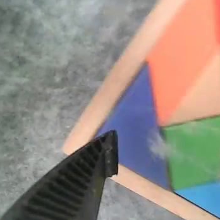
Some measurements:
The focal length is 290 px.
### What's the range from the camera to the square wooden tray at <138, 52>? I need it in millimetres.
141 mm or so.

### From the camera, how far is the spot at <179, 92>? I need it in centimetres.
About 14.2 cm from the camera.

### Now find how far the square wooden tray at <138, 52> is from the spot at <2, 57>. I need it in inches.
2.6 in

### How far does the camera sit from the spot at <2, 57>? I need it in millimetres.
143 mm from the camera.

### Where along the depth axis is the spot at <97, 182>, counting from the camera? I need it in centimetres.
Close to 10.5 cm.

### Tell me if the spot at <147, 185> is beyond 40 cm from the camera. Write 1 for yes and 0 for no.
0

